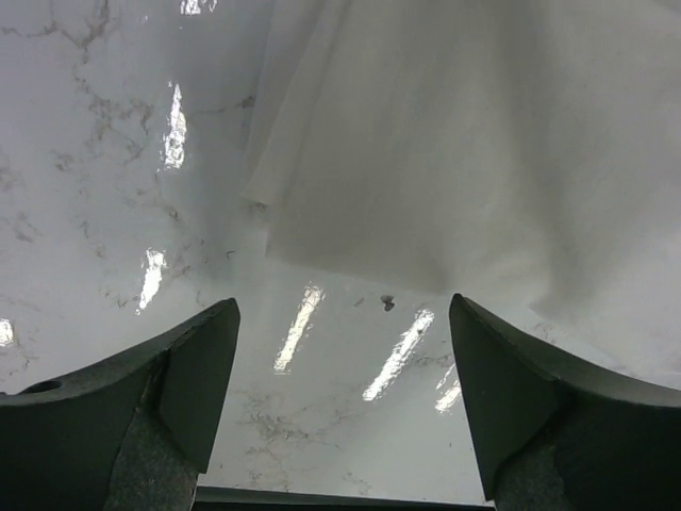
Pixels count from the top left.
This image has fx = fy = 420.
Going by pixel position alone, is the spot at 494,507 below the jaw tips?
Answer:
Yes.
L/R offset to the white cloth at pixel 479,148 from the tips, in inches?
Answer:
1.8 in to the right, more or less.
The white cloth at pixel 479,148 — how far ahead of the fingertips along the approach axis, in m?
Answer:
About 0.033 m along the axis.
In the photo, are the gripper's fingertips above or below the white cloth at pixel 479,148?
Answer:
In the photo, the gripper's fingertips are below the white cloth at pixel 479,148.
